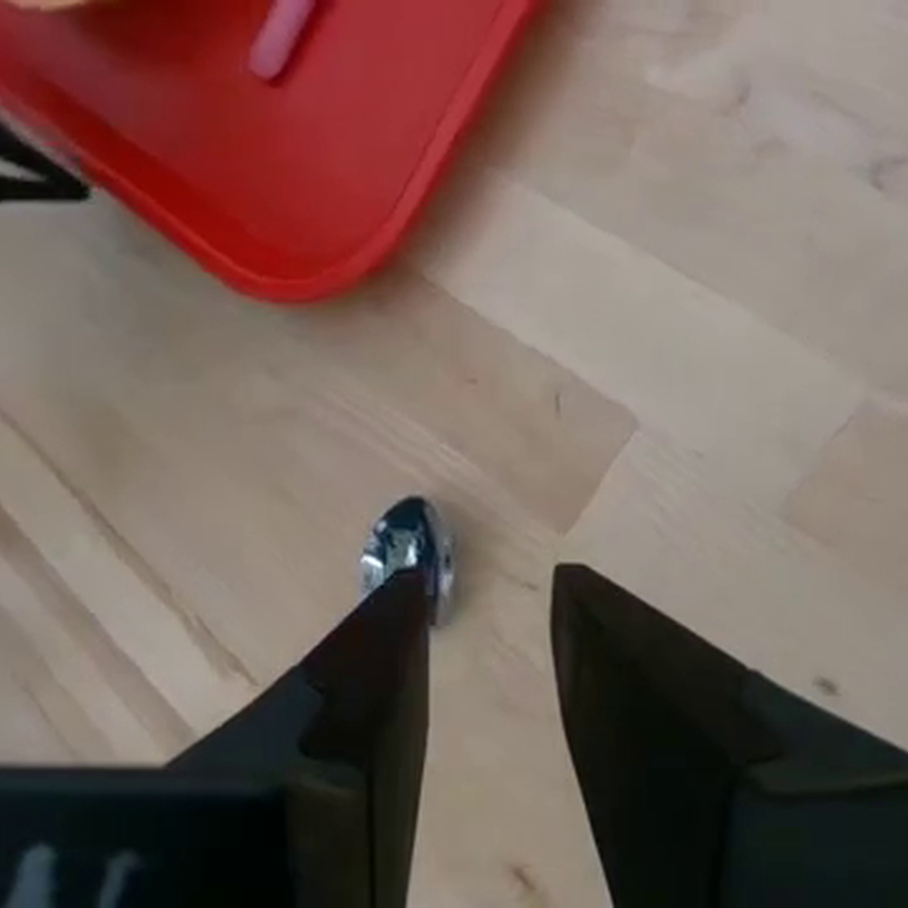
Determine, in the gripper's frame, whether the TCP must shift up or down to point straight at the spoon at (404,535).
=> down
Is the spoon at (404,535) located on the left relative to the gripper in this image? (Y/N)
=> Y
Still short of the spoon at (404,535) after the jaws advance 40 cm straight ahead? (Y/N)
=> N
